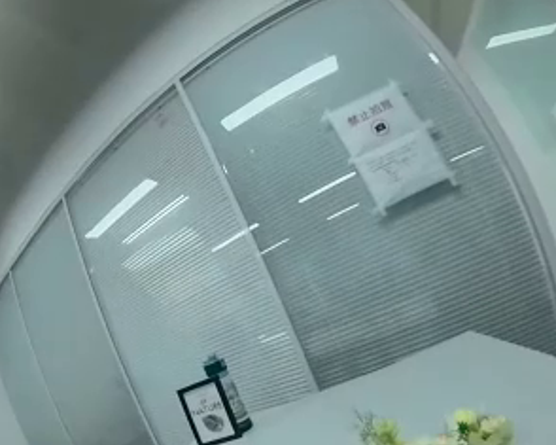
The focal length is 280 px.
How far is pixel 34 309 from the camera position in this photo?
1844mm

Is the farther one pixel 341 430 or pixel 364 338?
pixel 364 338

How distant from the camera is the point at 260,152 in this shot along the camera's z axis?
135.2cm

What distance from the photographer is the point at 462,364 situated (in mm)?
573

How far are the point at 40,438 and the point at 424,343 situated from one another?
3.410 m

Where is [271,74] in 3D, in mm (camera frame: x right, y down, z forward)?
(-25, -714, 1405)

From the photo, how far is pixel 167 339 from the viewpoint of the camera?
135.1cm

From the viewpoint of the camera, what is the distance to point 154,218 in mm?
1496

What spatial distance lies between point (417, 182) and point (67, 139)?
90.42 inches

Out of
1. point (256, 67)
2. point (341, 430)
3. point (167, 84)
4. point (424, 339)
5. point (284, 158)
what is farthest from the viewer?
point (167, 84)

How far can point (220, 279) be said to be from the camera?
4.280 ft

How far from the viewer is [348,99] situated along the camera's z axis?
126.5 cm

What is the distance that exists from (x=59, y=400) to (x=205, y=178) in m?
2.132

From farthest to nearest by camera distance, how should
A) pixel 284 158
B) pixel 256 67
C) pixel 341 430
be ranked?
pixel 256 67, pixel 284 158, pixel 341 430

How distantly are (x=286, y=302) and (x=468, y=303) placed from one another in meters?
0.740

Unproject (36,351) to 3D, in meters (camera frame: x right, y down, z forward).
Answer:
(-2.083, 0.941, 1.792)

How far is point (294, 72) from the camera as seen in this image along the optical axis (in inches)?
53.92

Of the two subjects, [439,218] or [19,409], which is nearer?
[439,218]

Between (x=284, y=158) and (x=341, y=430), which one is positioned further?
(x=284, y=158)

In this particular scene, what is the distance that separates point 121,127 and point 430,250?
1776mm

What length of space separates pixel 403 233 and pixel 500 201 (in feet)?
1.350

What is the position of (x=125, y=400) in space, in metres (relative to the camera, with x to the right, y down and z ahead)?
(-0.974, 1.058, 1.397)

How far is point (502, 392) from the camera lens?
0.380 metres
